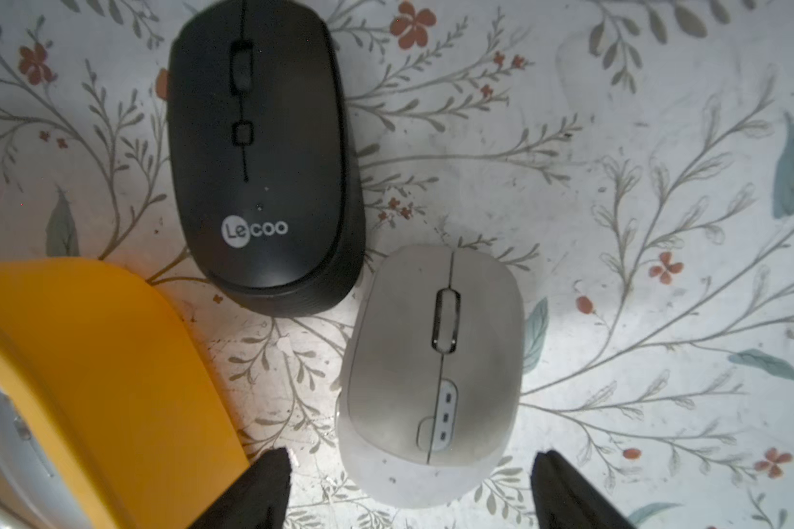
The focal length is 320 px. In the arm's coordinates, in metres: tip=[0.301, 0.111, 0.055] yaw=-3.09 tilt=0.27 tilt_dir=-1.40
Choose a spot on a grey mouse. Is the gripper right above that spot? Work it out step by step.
Grey mouse: at (434, 369)
Where the gripper would land: (418, 438)
Offset right in the picture: about 0.004 m
Offset up in the picture: about 0.021 m
Picture right, in the arm's axes = (cos(yaw), sin(yaw)) = (cos(-3.09), sin(-3.09)) = (-0.999, -0.052)
Picture up, in the arm's axes = (-sin(yaw), cos(yaw)) = (0.052, -0.999)
Move = offset right * picture right + offset up * picture up = 0.004 * (-0.999, -0.052) + 0.021 * (0.052, -0.999) = (-0.003, -0.021) m
Target = tip + move = (0.301, 0.111) + (-0.003, -0.021) = (0.298, 0.090) m
Distance to move = sqrt((-0.003)^2 + (-0.021)^2) = 0.021 m
Lined up (within 0.02 m)? 0.021 >= 0.02, so no
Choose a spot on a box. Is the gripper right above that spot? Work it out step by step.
Box: at (92, 349)
Where the gripper would land: (418, 438)
Offset right in the picture: about -0.096 m
Offset up in the picture: about 0.031 m
Picture right, in the arm's axes = (cos(yaw), sin(yaw)) = (cos(-3.09), sin(-3.09)) = (-0.999, -0.052)
Picture up, in the arm's axes = (-sin(yaw), cos(yaw)) = (0.052, -0.999)
Move = offset right * picture right + offset up * picture up = -0.096 * (-0.999, -0.052) + 0.031 * (0.052, -0.999) = (0.098, -0.026) m
Target = tip + move = (0.301, 0.111) + (0.098, -0.026) = (0.399, 0.085) m
Distance to move = sqrt(0.098^2 + (-0.026)^2) = 0.101 m
Lined up (within 0.02 m)? 0.101 >= 0.02, so no
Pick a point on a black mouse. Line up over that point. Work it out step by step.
Black mouse: at (261, 150)
Where the gripper would land: (418, 438)
Offset right in the picture: about -0.053 m
Offset up in the picture: about 0.087 m
Picture right, in the arm's axes = (cos(yaw), sin(yaw)) = (cos(-3.09), sin(-3.09)) = (-0.999, -0.052)
Picture up, in the arm's axes = (-sin(yaw), cos(yaw)) = (0.052, -0.999)
Move = offset right * picture right + offset up * picture up = -0.053 * (-0.999, -0.052) + 0.087 * (0.052, -0.999) = (0.057, -0.084) m
Target = tip + move = (0.301, 0.111) + (0.057, -0.084) = (0.358, 0.027) m
Distance to move = sqrt(0.057^2 + (-0.084)^2) = 0.102 m
Lined up already (within 0.02 m)? 0.102 >= 0.02, so no
